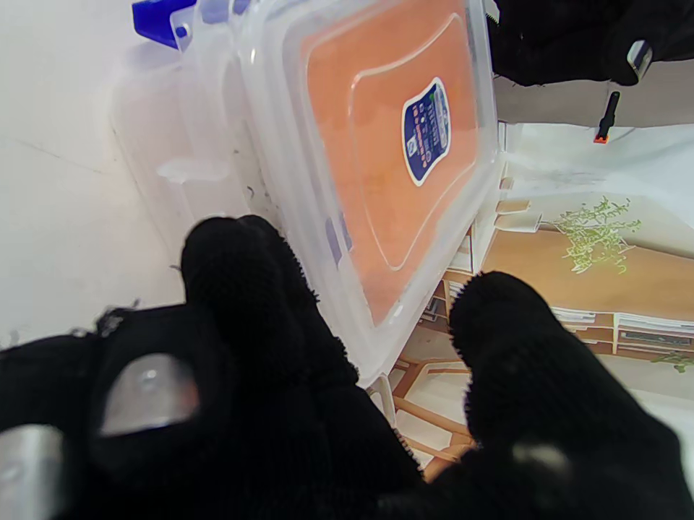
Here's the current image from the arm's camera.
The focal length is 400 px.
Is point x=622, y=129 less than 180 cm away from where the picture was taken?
yes
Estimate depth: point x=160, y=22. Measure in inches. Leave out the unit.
4.8
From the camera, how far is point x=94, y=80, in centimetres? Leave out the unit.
13.9
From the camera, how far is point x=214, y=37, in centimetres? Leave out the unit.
10.8
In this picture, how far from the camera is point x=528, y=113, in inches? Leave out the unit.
37.9
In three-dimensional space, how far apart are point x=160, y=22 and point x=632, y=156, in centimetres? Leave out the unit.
95.5
